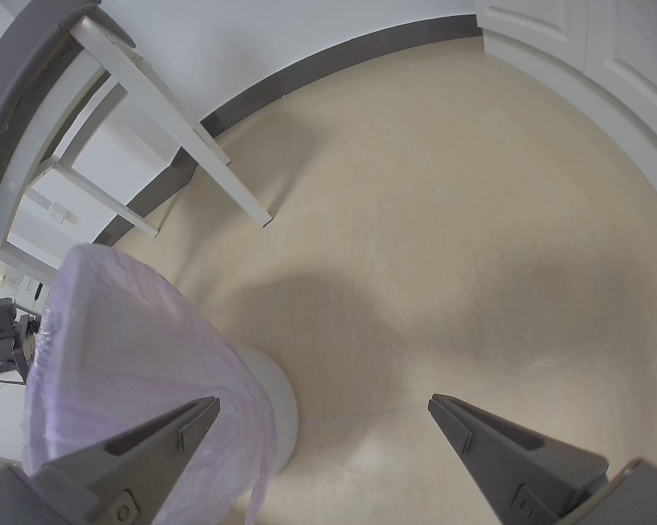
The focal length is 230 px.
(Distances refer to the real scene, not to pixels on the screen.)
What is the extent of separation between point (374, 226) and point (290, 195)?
190 mm

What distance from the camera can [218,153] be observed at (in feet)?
1.963

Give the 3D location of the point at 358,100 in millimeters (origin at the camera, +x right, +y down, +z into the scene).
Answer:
(80, -425, 535)

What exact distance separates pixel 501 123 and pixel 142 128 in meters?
0.948

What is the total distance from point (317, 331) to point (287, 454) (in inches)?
6.02

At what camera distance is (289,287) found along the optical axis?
32.6cm

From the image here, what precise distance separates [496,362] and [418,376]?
0.083 m

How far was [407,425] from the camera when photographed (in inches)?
7.45

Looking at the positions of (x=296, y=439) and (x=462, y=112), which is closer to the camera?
(x=296, y=439)

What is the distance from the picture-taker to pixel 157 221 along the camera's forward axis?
0.688m

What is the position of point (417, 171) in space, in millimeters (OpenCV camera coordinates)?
(140, -146, 342)

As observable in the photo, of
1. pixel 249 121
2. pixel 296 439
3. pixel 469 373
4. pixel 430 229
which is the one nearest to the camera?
pixel 469 373

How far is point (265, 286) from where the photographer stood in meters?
0.345

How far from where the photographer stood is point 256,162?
560mm

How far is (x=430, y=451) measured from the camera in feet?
0.552

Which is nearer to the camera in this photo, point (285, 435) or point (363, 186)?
point (285, 435)

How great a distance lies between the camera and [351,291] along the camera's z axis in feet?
0.940

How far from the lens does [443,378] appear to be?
200 millimetres

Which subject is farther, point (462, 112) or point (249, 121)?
point (249, 121)

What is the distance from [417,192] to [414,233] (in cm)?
7.4

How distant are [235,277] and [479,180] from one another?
0.420m

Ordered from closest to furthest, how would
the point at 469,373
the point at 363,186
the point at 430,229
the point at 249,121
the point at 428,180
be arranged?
1. the point at 469,373
2. the point at 430,229
3. the point at 428,180
4. the point at 363,186
5. the point at 249,121

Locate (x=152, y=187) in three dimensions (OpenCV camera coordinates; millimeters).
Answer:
(-631, -286, 684)
